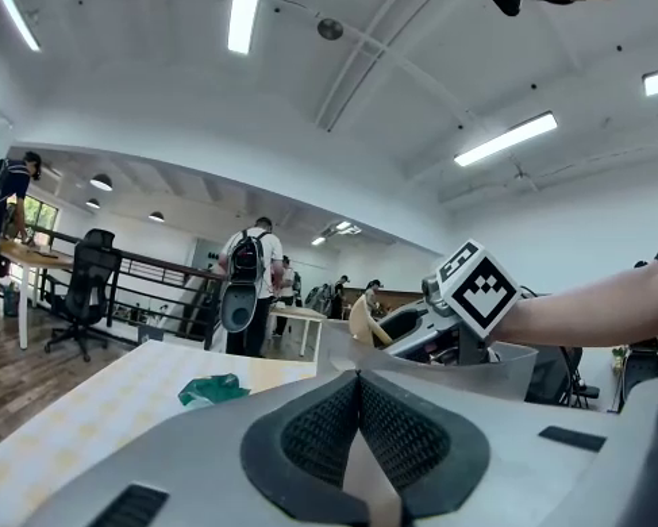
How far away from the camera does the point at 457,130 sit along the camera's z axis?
95.20 inches

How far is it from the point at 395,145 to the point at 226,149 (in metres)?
2.705

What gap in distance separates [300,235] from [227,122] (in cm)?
385.6

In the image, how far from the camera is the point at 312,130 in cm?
305.6

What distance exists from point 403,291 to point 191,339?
14.535 feet

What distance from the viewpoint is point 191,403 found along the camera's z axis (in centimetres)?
31.1

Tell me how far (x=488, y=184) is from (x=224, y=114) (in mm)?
4452

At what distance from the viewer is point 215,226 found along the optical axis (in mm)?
6435

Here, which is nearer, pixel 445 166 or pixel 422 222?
pixel 445 166

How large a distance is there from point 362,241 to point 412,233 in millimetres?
2773

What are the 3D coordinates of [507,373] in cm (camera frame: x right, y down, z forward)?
(24.6, 15.5, 20.0)

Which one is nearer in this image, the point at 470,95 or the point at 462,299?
the point at 462,299

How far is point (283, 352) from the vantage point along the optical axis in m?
3.566

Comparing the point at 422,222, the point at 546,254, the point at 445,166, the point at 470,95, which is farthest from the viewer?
the point at 422,222

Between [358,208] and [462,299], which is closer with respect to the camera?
[462,299]

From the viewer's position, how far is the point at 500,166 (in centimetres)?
259.7

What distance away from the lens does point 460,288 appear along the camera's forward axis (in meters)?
0.177

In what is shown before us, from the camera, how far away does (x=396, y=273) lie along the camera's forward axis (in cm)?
515.2

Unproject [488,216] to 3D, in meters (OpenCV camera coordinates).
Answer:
(2.996, -0.930, 3.170)

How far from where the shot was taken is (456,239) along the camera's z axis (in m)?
3.780

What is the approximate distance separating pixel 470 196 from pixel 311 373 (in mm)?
4218

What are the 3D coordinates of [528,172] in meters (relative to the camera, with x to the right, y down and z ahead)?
(3.202, -1.565, 2.279)

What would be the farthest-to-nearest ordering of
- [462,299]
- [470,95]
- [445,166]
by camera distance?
[445,166], [470,95], [462,299]
